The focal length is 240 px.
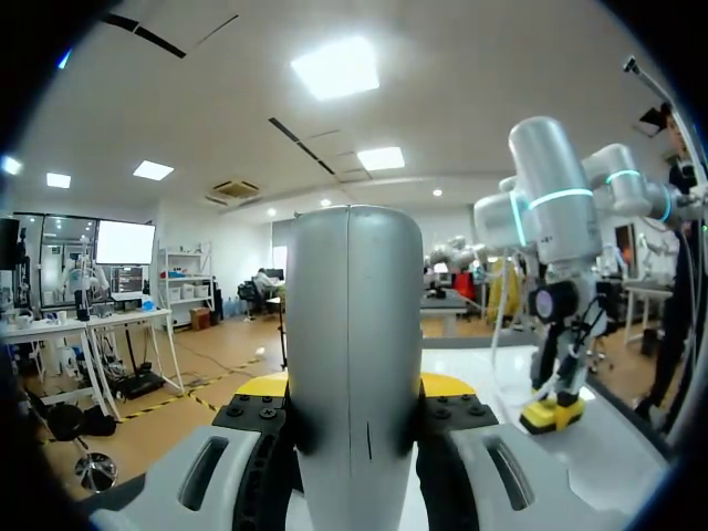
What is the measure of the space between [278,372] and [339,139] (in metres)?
2.78

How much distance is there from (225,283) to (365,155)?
4.08 metres

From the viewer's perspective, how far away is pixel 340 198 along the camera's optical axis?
4.53 meters

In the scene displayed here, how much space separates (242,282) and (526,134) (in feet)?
19.27

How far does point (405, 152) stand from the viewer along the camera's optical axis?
2.90 m

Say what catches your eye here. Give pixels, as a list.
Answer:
- upright grey cylindrical probe (354, 332)

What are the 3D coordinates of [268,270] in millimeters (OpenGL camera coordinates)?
(-2298, 92, -5606)

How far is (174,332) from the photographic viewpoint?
3.13 metres

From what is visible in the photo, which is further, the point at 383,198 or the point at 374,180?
the point at 383,198

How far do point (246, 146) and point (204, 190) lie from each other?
176.0 cm

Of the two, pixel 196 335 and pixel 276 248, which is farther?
pixel 276 248

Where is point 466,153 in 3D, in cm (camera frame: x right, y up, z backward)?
(152.0, 172.3, -276.9)

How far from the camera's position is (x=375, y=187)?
13.349ft

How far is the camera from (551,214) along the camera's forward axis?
19.5cm

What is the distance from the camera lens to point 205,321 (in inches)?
147.09

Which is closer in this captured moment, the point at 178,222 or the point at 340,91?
the point at 340,91

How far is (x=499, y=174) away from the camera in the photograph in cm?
327.8

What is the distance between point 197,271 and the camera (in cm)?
408.9
